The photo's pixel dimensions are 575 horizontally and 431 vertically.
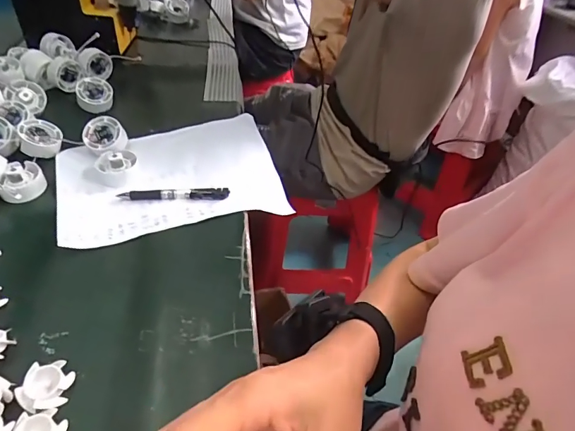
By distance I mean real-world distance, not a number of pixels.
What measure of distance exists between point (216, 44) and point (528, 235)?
78.7 cm

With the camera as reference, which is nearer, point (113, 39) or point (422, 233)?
point (113, 39)

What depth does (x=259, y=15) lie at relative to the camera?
1336mm

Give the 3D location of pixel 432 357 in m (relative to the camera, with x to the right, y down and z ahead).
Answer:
(0.090, 0.089, 0.248)

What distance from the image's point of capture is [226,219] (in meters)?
0.483

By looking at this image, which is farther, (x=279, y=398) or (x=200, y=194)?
(x=200, y=194)

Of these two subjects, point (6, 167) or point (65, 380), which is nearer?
point (65, 380)

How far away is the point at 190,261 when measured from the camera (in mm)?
441

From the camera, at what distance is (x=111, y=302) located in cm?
39.5

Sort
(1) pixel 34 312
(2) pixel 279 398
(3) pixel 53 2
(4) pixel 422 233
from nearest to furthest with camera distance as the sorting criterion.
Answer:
(2) pixel 279 398 < (1) pixel 34 312 < (3) pixel 53 2 < (4) pixel 422 233

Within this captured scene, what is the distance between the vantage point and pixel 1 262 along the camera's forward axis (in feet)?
1.389

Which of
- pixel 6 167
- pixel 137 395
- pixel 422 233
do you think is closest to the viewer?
pixel 137 395

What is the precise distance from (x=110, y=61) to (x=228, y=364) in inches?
24.12

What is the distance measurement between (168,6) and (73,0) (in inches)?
10.89

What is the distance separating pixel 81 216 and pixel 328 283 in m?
0.811

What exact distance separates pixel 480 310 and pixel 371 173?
678 mm

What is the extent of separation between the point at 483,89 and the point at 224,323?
118.2 centimetres

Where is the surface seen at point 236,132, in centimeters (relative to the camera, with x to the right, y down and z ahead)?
(-8.2, -13.3, 64.1)

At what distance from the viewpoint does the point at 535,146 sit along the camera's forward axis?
1336 millimetres

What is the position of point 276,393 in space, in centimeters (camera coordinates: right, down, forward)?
(-0.6, 9.2, 20.3)

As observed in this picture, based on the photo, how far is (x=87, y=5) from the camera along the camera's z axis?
0.758m

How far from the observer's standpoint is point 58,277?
41.4cm

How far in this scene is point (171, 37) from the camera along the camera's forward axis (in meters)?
0.917
